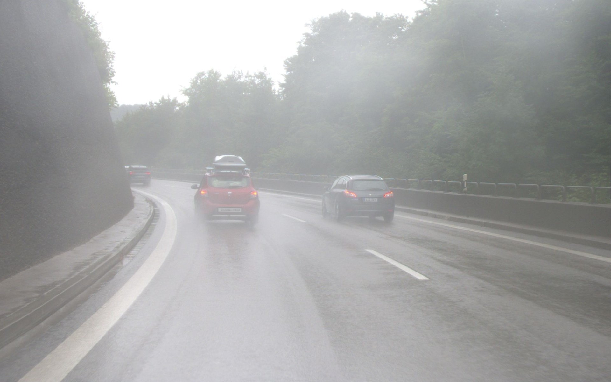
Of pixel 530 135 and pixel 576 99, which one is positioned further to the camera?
pixel 576 99

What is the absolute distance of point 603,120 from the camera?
45775 mm

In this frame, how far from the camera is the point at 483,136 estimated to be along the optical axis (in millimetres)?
51306

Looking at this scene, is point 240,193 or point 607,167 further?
point 607,167

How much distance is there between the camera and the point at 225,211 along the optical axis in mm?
28639

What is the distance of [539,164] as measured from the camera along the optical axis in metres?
53.8

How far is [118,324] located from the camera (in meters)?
10.9

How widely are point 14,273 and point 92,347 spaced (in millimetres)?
4013

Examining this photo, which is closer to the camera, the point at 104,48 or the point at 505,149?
the point at 104,48

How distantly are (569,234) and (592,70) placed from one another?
25.5 meters

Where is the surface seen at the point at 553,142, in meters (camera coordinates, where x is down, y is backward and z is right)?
(-2.16, -53.46, 12.25)

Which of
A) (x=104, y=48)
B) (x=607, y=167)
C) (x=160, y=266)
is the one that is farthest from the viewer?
(x=607, y=167)

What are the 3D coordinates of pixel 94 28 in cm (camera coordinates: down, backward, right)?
(-517, -3582, -686)

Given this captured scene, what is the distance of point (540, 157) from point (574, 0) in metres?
11.4

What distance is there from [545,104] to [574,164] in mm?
9226

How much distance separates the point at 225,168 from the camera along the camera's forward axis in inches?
1162

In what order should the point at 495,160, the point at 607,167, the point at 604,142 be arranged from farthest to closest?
the point at 604,142, the point at 495,160, the point at 607,167

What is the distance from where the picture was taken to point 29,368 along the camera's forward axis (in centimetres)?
844

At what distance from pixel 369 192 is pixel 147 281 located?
60.5ft

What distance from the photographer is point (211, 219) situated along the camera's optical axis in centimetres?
2871

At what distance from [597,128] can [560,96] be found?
3210mm

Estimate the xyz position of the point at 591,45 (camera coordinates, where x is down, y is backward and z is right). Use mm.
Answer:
(-6598, -51273, 13521)

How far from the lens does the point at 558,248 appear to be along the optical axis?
895 inches
